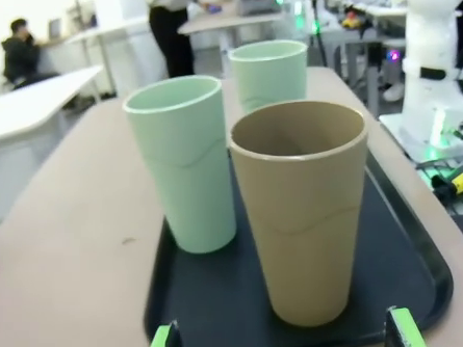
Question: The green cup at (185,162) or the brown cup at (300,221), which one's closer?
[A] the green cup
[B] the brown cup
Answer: B

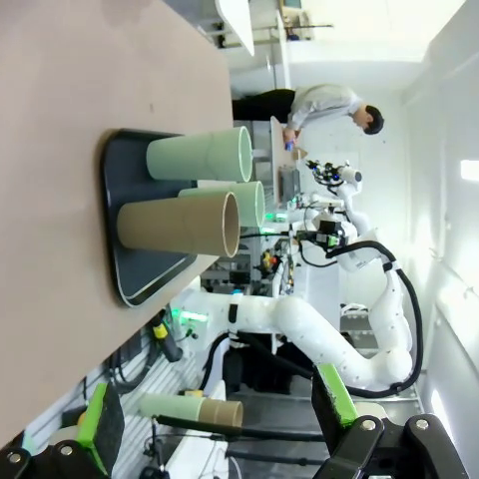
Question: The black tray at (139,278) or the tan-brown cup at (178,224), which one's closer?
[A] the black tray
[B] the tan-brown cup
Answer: B

